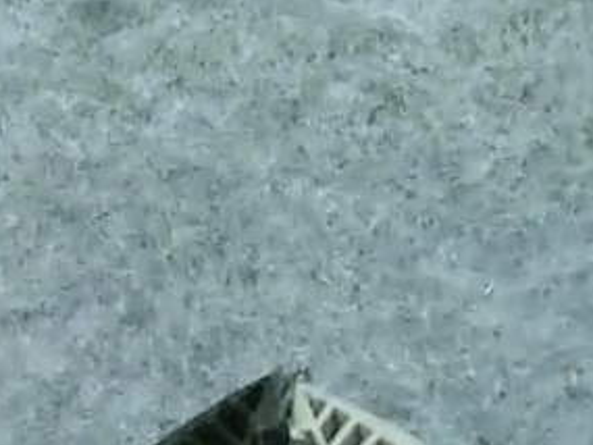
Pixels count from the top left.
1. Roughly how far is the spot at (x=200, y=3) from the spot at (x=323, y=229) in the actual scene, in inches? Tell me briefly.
About 1.6 inches.
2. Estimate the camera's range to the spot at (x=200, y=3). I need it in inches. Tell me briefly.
Somewhere near 5.7 inches.
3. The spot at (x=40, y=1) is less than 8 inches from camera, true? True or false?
True
